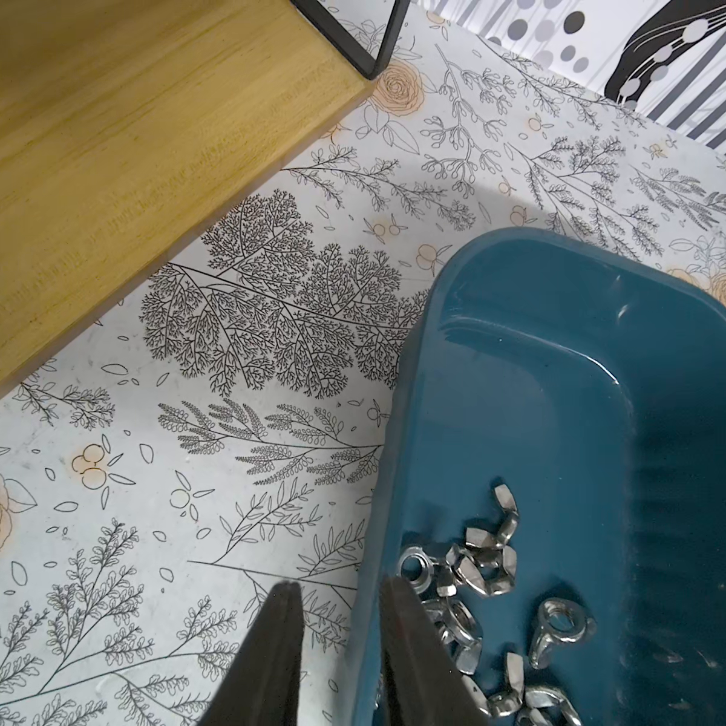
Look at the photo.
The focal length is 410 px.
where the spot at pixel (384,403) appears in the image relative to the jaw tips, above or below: above
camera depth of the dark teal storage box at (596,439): 0.224 m
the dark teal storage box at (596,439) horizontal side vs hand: right
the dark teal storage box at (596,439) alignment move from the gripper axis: right 0.146 m and down 0.047 m
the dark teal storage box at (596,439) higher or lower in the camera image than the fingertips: higher
